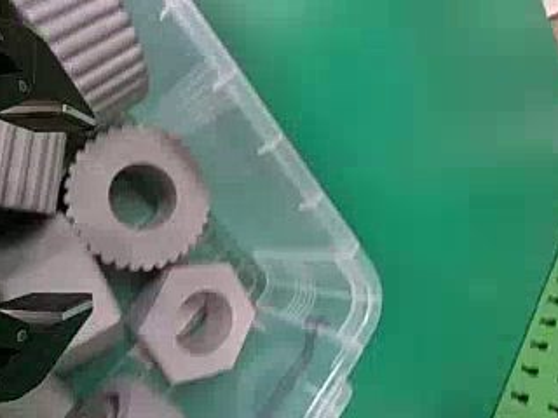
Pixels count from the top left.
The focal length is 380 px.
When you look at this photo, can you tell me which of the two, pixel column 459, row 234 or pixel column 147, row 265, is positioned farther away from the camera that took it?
Pixel column 459, row 234.
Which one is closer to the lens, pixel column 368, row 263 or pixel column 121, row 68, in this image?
Pixel column 121, row 68.
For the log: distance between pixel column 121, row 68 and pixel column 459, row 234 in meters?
0.541 meters.
